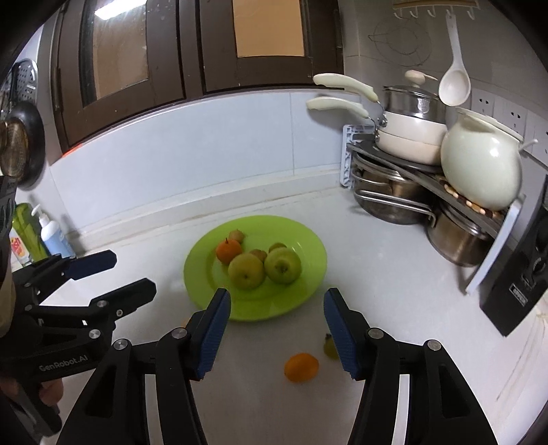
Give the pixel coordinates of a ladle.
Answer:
(454,86)

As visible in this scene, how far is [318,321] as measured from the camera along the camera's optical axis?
24.5 cm

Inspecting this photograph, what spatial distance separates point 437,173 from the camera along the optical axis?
277mm

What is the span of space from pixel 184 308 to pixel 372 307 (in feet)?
0.861

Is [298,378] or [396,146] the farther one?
[396,146]

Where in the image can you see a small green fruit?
(329,346)

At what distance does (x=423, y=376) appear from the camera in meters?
0.047

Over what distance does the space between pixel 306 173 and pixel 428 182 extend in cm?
29.0

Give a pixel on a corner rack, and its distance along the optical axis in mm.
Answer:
(394,161), 318 mm

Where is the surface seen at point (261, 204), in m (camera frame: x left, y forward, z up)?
(0.037, 0.480, 0.071)

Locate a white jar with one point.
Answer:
[480,168]

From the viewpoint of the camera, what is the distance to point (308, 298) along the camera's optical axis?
27.4 cm

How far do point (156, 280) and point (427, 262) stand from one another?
1.544ft

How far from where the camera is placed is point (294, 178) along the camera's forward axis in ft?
1.574

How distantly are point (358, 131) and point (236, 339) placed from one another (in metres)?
0.477

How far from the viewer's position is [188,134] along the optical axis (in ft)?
1.177

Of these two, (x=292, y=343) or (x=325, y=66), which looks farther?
(x=325, y=66)

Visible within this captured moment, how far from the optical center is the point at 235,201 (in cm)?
46.4

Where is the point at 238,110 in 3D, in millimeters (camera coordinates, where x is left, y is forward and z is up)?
(77, 364, 249)

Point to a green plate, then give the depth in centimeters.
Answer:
[195,274], 30.0 centimeters

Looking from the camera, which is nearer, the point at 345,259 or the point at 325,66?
the point at 345,259

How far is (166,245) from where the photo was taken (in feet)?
1.263
